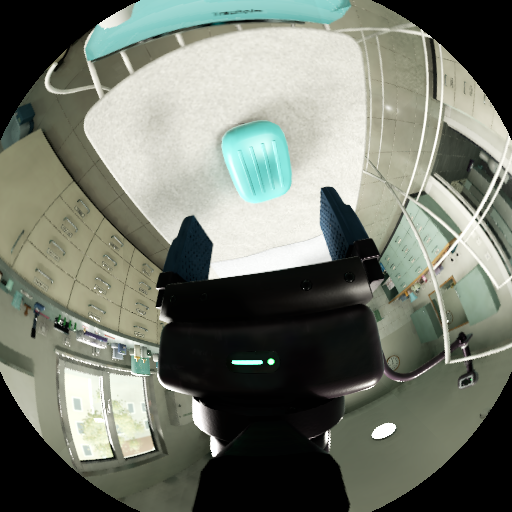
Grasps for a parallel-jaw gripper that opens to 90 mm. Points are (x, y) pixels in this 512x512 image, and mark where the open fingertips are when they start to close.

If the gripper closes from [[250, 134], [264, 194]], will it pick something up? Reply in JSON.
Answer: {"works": false, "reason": "finger_hits_object"}

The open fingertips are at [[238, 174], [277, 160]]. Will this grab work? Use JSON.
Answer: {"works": false, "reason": "too_narrow"}

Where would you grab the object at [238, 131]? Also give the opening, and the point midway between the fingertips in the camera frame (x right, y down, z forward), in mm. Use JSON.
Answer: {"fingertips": [[220, 171], [290, 149]], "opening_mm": 90, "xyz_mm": [0, -117, 182]}

